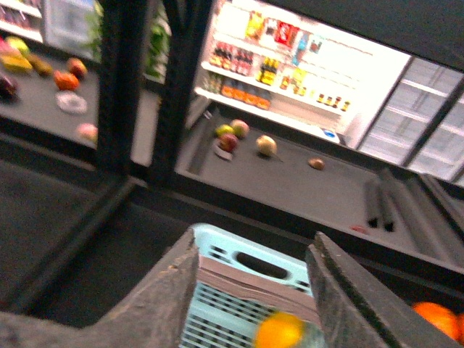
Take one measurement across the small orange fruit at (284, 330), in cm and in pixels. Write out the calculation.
Physical size: about 8.7 cm
Edges: (257, 330), (303, 330)
Size in the image = 303 - 257 = 46 px
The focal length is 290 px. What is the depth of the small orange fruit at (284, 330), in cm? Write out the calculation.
Depth = focal length * physical size / size in the image = 290 * 8.7 / 46 = 54.8 cm
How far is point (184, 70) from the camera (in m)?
0.662
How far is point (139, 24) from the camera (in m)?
0.625
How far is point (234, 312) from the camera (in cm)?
58.5
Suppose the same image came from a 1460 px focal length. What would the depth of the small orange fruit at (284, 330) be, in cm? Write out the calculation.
Depth = focal length * physical size / size in the image = 1460 * 8.7 / 46 = 276.1 cm
